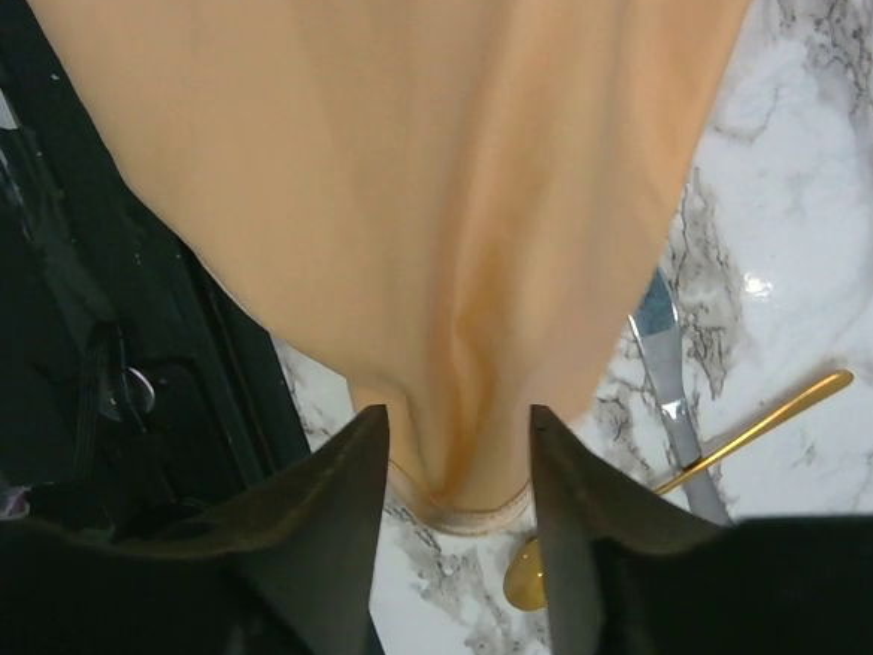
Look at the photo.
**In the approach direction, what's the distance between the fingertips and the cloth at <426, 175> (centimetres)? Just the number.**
10.9

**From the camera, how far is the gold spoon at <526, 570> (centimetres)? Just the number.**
31.0

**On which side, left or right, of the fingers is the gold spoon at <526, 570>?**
right

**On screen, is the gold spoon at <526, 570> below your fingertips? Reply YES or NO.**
YES

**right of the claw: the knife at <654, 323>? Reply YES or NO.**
YES

